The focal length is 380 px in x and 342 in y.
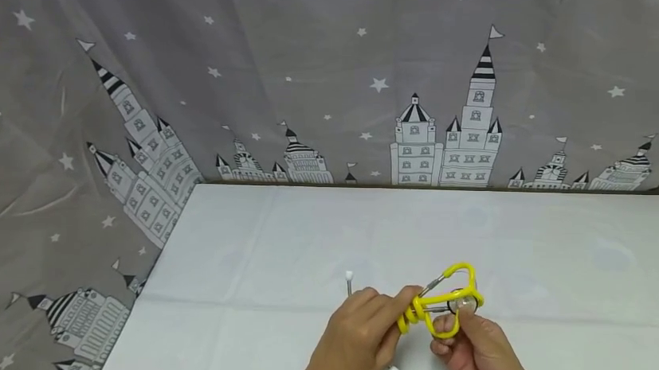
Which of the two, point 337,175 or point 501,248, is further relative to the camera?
point 337,175

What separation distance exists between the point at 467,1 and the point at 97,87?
503 mm

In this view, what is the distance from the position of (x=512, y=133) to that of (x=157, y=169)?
618mm

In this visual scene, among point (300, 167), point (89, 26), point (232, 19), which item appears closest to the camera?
point (232, 19)

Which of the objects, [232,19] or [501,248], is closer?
[232,19]

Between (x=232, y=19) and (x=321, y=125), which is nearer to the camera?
(x=232, y=19)

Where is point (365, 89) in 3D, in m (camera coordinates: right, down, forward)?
(0.055, -0.160, 0.570)

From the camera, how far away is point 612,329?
52.1 cm

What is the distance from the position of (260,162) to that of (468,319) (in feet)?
1.613

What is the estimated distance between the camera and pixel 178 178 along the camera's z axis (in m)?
0.787

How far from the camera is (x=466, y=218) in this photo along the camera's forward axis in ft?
2.265

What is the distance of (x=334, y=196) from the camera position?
2.546 ft

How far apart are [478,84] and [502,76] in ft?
0.117

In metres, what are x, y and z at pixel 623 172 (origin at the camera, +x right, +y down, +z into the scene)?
(0.515, -0.024, 0.610)

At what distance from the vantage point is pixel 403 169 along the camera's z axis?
716 millimetres

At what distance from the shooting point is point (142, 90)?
639 millimetres

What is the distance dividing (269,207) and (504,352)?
0.503m

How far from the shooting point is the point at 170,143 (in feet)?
2.422

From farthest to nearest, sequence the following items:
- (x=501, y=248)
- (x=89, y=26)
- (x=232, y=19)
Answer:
(x=501, y=248) → (x=89, y=26) → (x=232, y=19)

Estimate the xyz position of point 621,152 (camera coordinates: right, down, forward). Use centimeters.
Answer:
(48.3, -5.9, 57.5)

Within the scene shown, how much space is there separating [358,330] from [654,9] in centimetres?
52.0

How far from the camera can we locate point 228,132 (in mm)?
716

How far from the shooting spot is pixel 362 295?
46.3 cm
